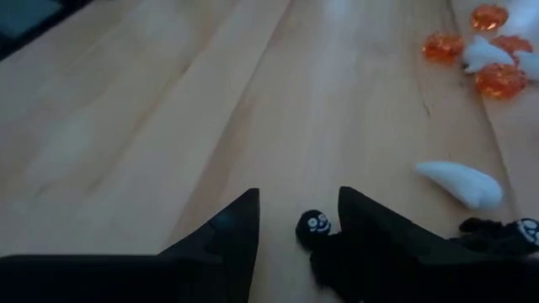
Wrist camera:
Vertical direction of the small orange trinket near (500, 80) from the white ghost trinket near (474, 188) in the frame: up
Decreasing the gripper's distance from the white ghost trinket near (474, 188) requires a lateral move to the right.
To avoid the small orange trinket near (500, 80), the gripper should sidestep left.
